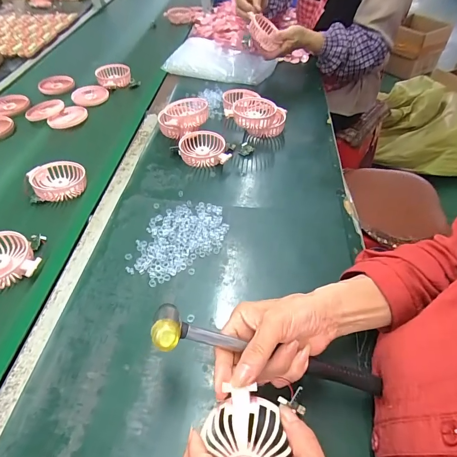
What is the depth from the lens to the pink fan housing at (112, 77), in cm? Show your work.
Opposite edges: (95, 76), (131, 76)
True span across the line of sight ≈ 9.5 cm
Span in pixels = 131 - 95 = 36 px
Focal length ≈ 320 px
Distance = focal length × true span / span in pixels = 320 × 9.5 / 36 = 84.4 cm
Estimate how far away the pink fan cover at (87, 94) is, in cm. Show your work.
Opposite edges: (71, 98), (109, 93)
True span across the line of sight ≈ 9.7 cm
Span in pixels = √((109 - 71)² + (98 - 93)²) = 38 px
Distance = focal length × true span / span in pixels = 320 × 9.7 / 38 = 81.7 cm
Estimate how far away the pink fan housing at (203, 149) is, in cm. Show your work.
Opposite edges: (178, 149), (225, 149)
True span across the line of sight ≈ 9.3 cm
Span in pixels = 225 - 178 = 47 px
Distance = focal length × true span / span in pixels = 320 × 9.3 / 47 = 63.3 cm
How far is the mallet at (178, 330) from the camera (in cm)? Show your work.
Opposite edges: (154, 316), (380, 395)
True span across the line of sight ≈ 22.6 cm
Span in pixels = √((380 - 154)² + (395 - 316)²) = 239 px
Distance = focal length × true span / span in pixels = 320 × 22.6 / 239 = 30.3 cm
